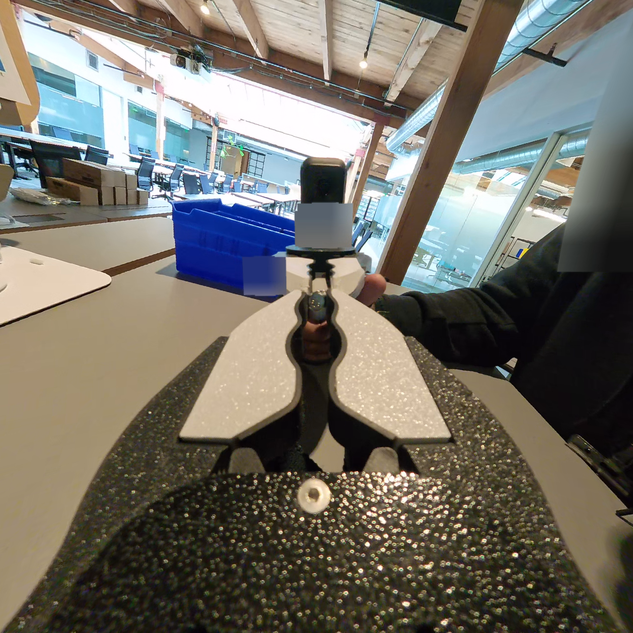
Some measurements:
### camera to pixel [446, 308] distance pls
Pixel [446, 308] sits about 37.7 centimeters away.

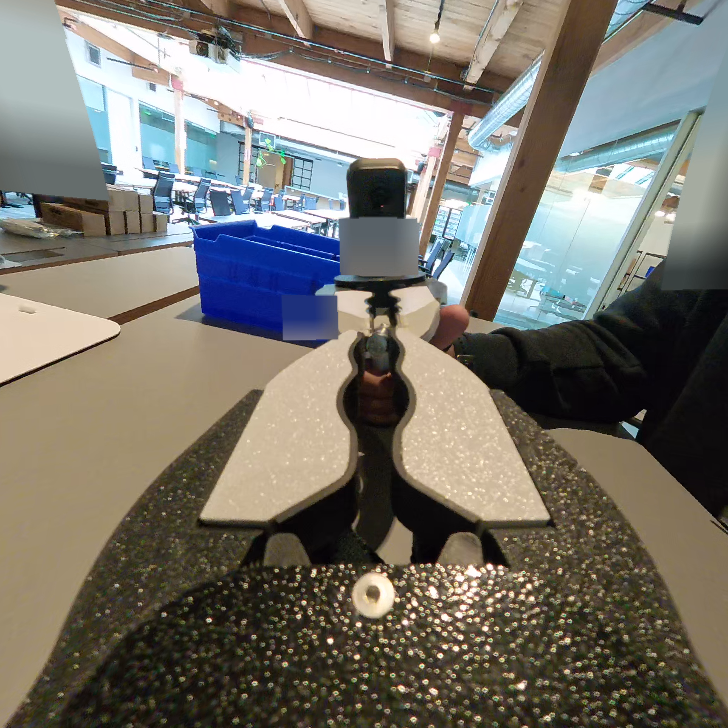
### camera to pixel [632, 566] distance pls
Pixel [632, 566] sits about 5.6 centimeters away.

